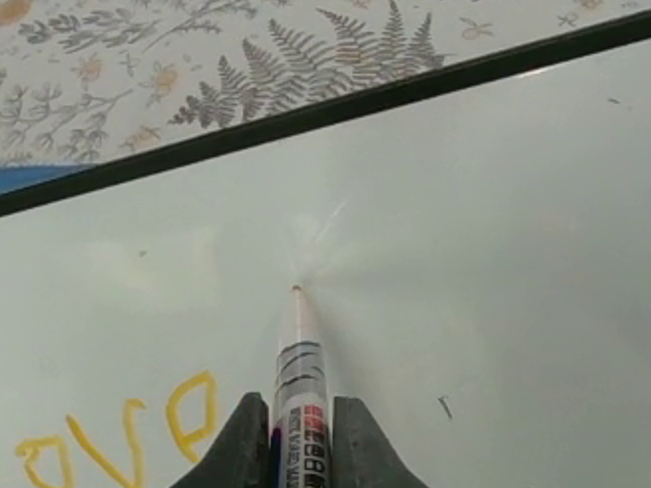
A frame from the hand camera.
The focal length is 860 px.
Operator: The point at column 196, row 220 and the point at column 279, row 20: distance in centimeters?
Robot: 33.3 cm
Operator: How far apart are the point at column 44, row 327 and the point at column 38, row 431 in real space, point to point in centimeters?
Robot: 3.4 cm
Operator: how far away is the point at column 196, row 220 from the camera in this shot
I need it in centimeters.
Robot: 21.8 cm
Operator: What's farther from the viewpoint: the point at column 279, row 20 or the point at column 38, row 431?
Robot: the point at column 279, row 20
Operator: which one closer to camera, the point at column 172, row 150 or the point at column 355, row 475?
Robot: the point at column 355, row 475
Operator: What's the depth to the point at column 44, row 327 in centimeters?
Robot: 23.2 cm
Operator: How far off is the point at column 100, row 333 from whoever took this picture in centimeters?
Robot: 23.1 cm
